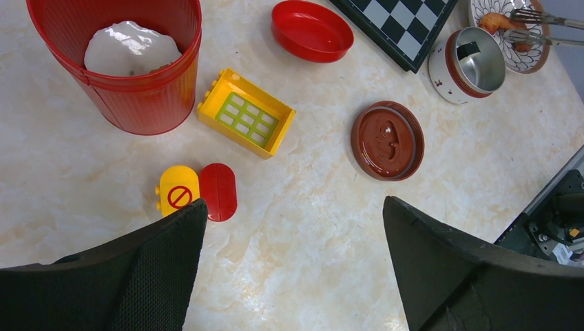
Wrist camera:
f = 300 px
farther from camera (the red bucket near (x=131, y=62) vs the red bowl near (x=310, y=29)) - The red bowl.
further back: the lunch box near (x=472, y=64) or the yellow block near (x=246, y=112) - The lunch box.
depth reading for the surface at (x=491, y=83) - 487 millimetres.
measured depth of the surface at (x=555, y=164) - 580 millimetres.
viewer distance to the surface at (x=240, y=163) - 363 millimetres.
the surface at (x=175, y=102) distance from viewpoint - 269 millimetres.
